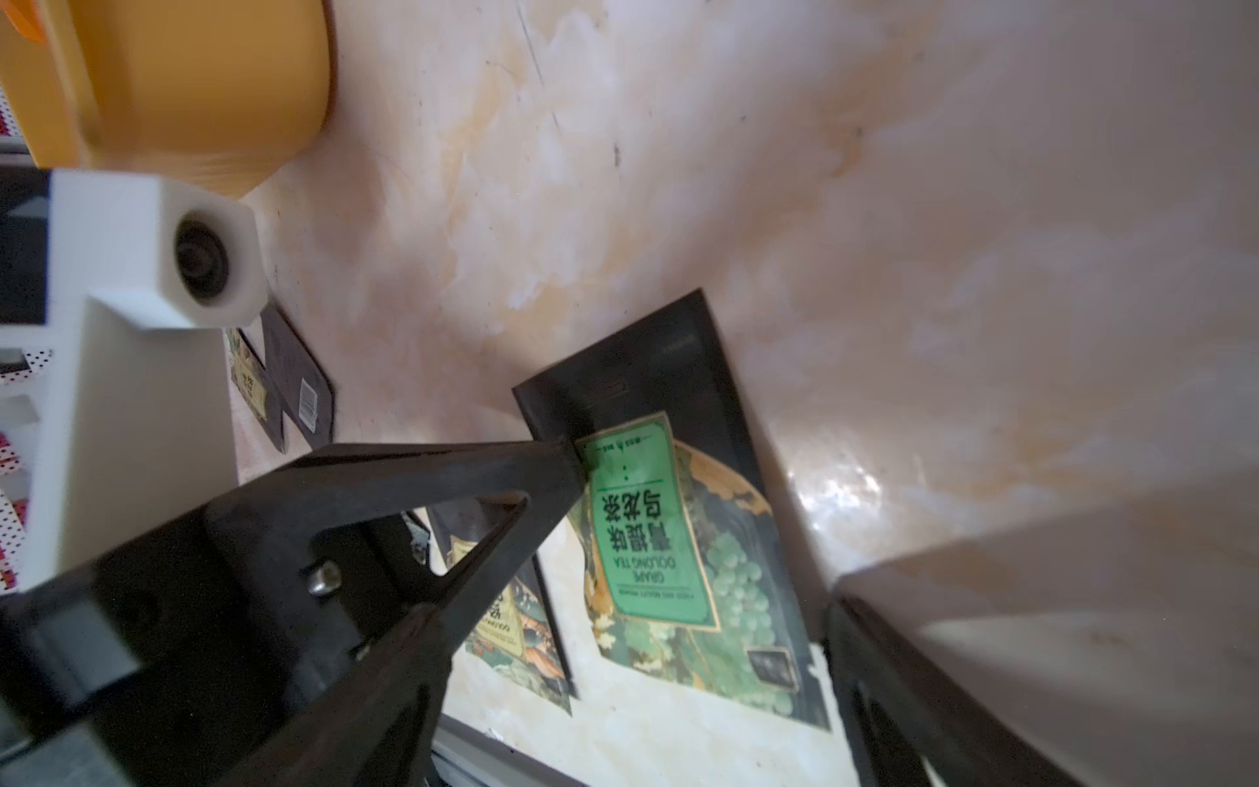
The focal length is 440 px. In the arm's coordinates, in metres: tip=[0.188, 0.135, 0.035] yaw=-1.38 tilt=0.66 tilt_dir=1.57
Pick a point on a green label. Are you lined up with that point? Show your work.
Green label: pixel (654, 532)
Going straight down, the gripper lands at: (701, 562)
Offset right in the picture ≈ -0.015 m
Offset up in the picture ≈ 0.002 m
Picture right, in the arm's axes = (cos(yaw), sin(yaw)) = (cos(-1.38), sin(-1.38)) = (0.190, -0.982)
Picture up, in the arm's axes = (-sin(yaw), cos(yaw)) = (0.982, 0.190)
Move = offset right · picture right + offset up · picture up = -0.015 · (0.190, -0.982) + 0.002 · (0.982, 0.190) = (-0.001, 0.015) m
Target = tip + move = (0.188, 0.135) + (-0.001, 0.015) = (0.187, 0.150) m
Distance to move = √((-0.001)² + 0.015²) = 0.015 m
Lined up (within 0.02 m)? 0.015 < 0.02, so yes
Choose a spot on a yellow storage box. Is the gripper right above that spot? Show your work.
Yellow storage box: pixel (204, 82)
Going straight down, the gripper lands at: (701, 562)
Offset right in the picture ≈ -0.145 m
Offset up in the picture ≈ 0.114 m
Picture right, in the arm's axes = (cos(yaw), sin(yaw)) = (cos(-1.38), sin(-1.38)) = (0.190, -0.982)
Picture up, in the arm's axes = (-sin(yaw), cos(yaw)) = (0.982, 0.190)
Move = offset right · picture right + offset up · picture up = -0.145 · (0.190, -0.982) + 0.114 · (0.982, 0.190) = (0.084, 0.164) m
Target = tip + move = (0.188, 0.135) + (0.084, 0.164) = (0.272, 0.299) m
Distance to move = √(0.084² + 0.164²) = 0.184 m
Lined up (within 0.02 m)? 0.184 ≥ 0.02, so no
